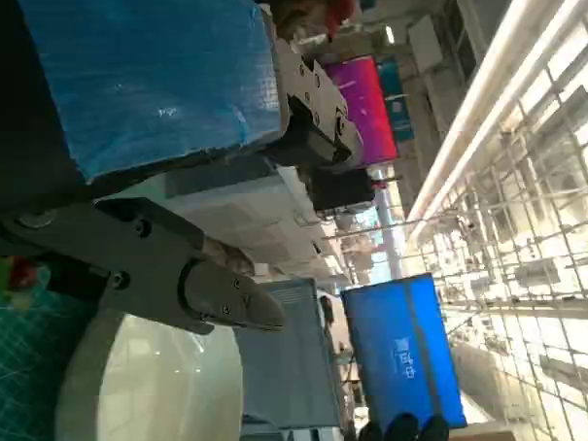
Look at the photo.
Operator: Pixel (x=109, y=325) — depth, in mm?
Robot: Somewhere near 269mm.
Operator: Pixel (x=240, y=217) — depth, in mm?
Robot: Somewhere near 2250mm.
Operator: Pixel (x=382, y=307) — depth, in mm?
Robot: Somewhere near 1503mm.
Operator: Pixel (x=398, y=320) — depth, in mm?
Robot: Somewhere near 1469mm.
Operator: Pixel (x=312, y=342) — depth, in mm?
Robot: Somewhere near 1166mm.
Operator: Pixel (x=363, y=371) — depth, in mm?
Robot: Somewhere near 1481mm.
